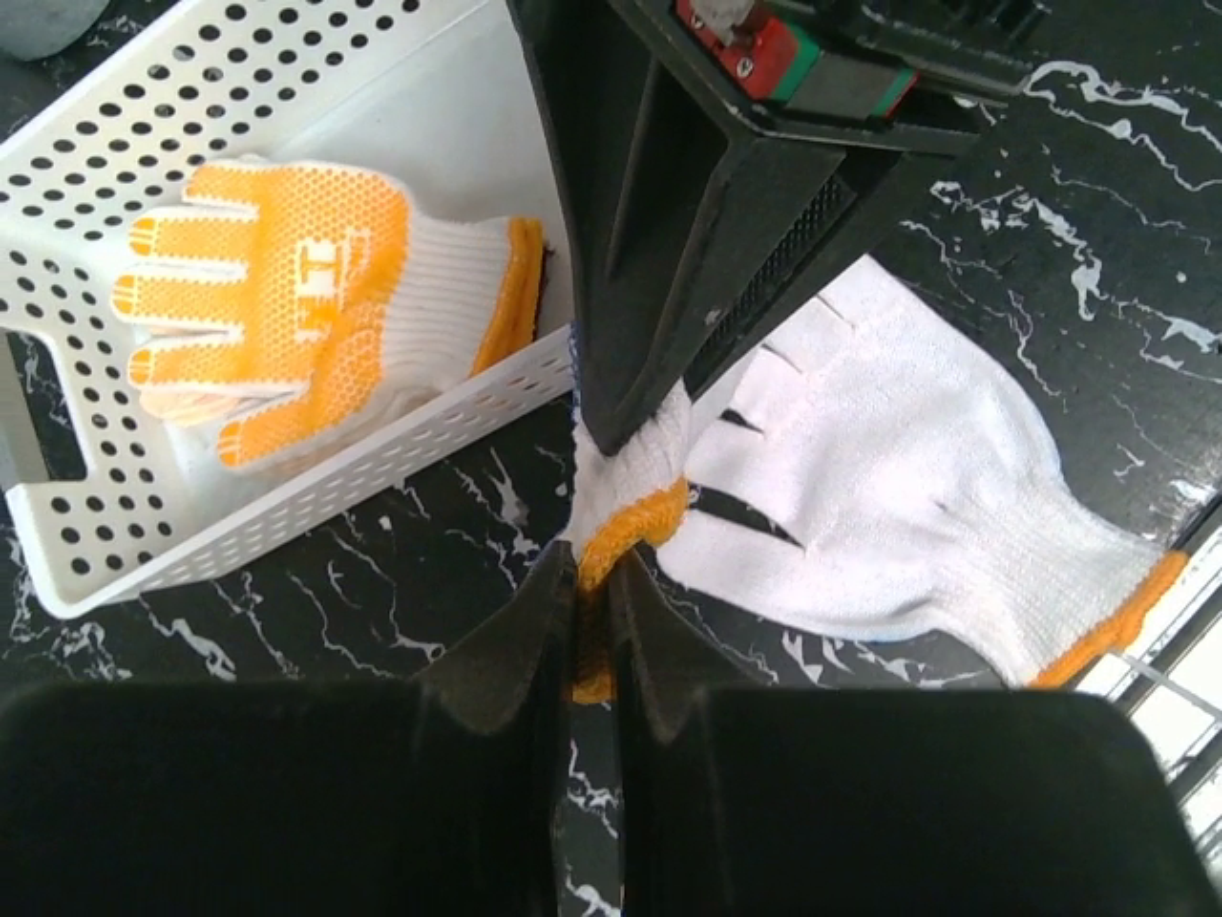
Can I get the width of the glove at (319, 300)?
12.4 cm

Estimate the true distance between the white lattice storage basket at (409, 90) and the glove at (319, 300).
11.6 cm

